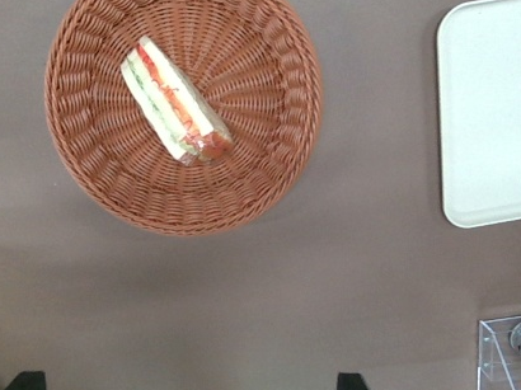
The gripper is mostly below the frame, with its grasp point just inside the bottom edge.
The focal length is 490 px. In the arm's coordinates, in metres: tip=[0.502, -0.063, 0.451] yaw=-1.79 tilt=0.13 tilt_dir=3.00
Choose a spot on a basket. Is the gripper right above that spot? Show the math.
Basket: pixel (95, 159)
Spot straight below the gripper: (215, 161)
Offset right in the image ≈ -0.136 m
Offset up in the image ≈ 0.007 m
Image right, in the arm's axes = (cos(yaw), sin(yaw)) = (cos(-1.79), sin(-1.79)) = (-0.217, -0.976)
Image up, in the arm's axes = (-sin(yaw), cos(yaw)) = (0.976, -0.217)
Move = offset right · image right + offset up · image up = -0.136 · (-0.217, -0.976) + 0.007 · (0.976, -0.217) = (0.036, 0.131) m
Goal = tip + move = (0.502, -0.063) + (0.036, 0.131) = (0.538, 0.068) m
Length of the move = √(0.036² + 0.131²) = 0.136 m
Lined up (within 0.02 m)? 0.136 ≥ 0.02, so no
